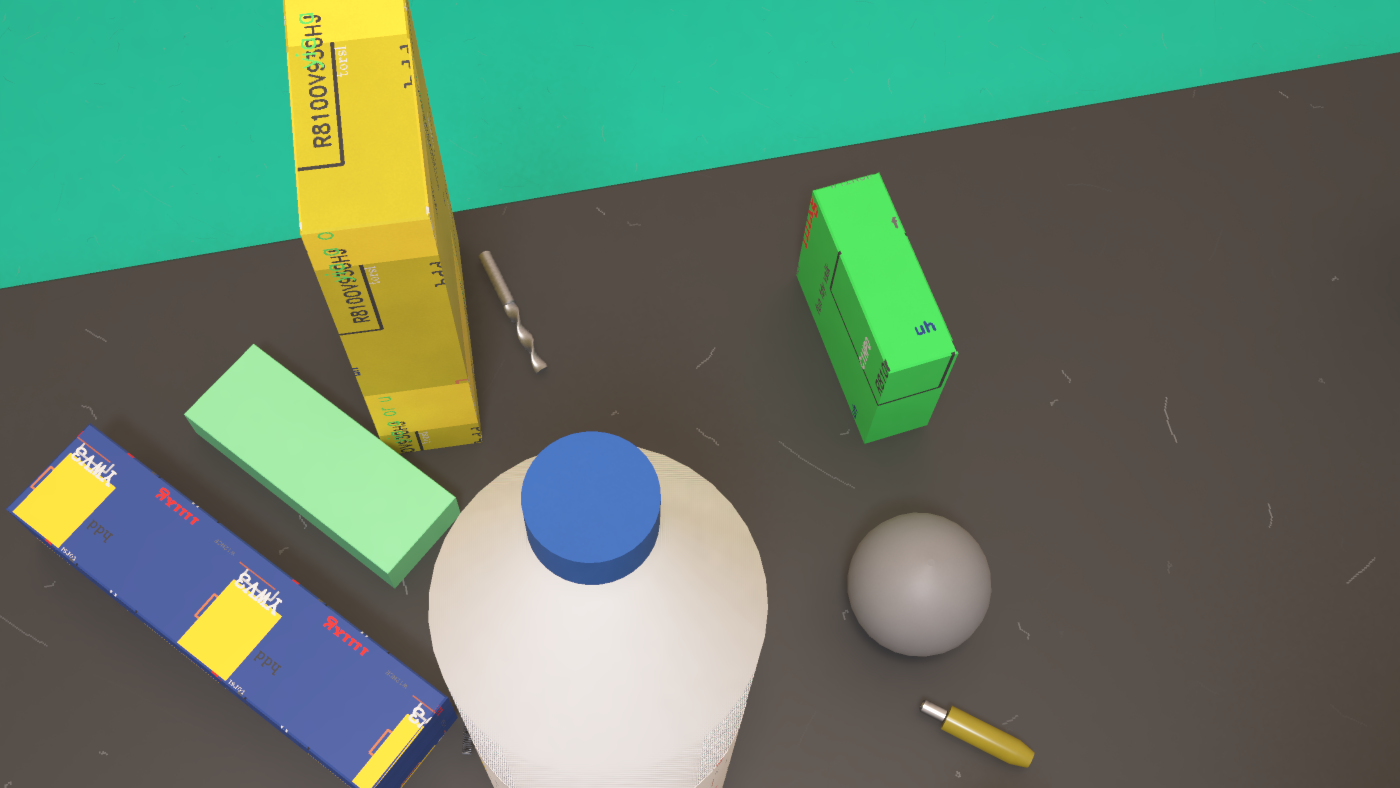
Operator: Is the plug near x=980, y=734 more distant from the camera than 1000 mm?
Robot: No
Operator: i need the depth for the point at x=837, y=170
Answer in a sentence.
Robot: From the viewpoint of this photo, the point at x=837, y=170 is 739 mm away.
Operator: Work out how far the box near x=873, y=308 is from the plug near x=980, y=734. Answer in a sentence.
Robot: The box near x=873, y=308 and the plug near x=980, y=734 are 173 mm apart.
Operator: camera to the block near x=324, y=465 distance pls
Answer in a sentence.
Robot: The depth of the block near x=324, y=465 is 648 mm.
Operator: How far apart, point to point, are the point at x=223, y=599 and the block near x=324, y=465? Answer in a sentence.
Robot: The vector from the point at x=223, y=599 to the block near x=324, y=465 has a length of 71 mm.
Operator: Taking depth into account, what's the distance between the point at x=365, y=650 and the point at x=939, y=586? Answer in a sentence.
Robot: The point at x=365, y=650 and the point at x=939, y=586 sit about 219 mm from each other.
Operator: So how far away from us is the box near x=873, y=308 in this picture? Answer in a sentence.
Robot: The box near x=873, y=308 has a depth from the camera of 626 mm.
